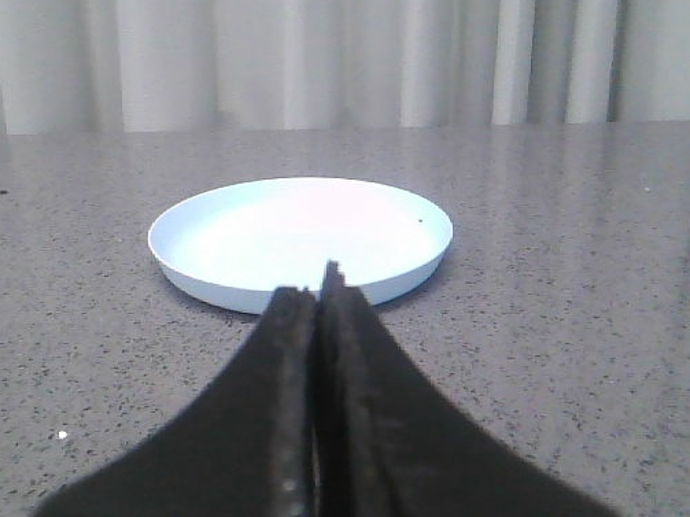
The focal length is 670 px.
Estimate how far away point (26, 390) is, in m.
0.291
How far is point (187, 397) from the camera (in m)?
0.283
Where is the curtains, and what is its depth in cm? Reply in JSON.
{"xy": [292, 7], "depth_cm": 71.0}
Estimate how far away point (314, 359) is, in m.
0.102
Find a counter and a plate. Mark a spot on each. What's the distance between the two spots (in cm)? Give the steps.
Counter: at (594, 335), depth ~ 32.6 cm
Plate: at (301, 239), depth ~ 44.6 cm
Offset in the image plane ~ 14.9 cm
Depth offset = 44.6 - 32.6 = 12.0 cm
Total distance = sqrt(offset in the image plane**2 + depth offset**2) = sqrt(14.9**2 + 12.0**2) = 19.1 cm
